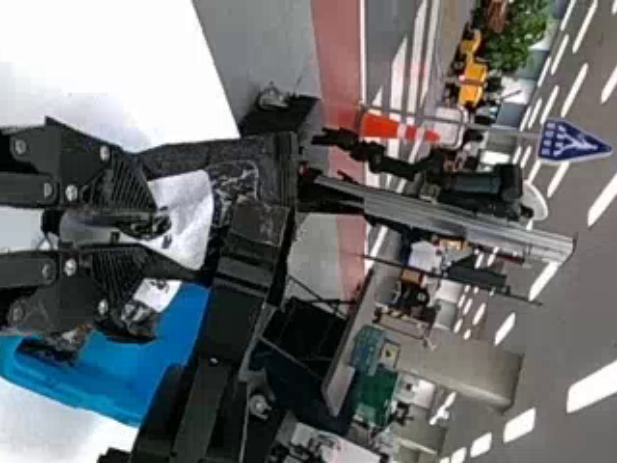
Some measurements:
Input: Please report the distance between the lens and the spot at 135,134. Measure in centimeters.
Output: 44.9 cm.
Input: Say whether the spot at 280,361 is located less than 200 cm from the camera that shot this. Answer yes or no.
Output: No.
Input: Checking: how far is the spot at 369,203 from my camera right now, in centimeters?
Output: 196.7 cm.
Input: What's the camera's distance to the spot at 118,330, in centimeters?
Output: 43.4 cm.
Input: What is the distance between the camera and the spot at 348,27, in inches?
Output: 121.4 in.
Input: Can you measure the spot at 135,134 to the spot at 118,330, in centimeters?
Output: 21.5 cm.
